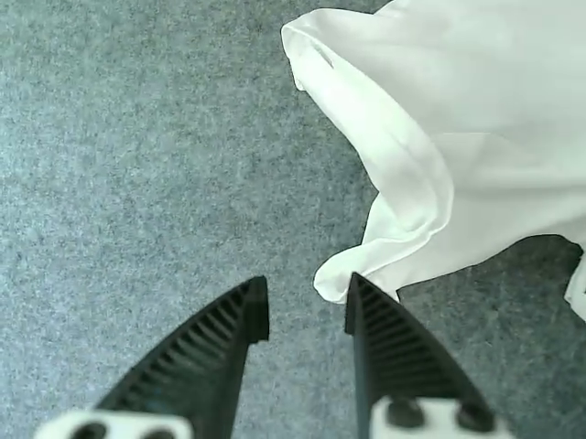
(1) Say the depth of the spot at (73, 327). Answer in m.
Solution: 0.315 meters
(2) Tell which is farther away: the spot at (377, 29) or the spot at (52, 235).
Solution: the spot at (52, 235)
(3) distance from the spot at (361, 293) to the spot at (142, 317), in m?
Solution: 0.231 meters
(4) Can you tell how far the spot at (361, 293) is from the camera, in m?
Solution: 0.122 meters
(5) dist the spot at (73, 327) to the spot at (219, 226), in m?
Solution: 0.138 meters
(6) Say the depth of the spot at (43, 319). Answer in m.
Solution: 0.319 meters
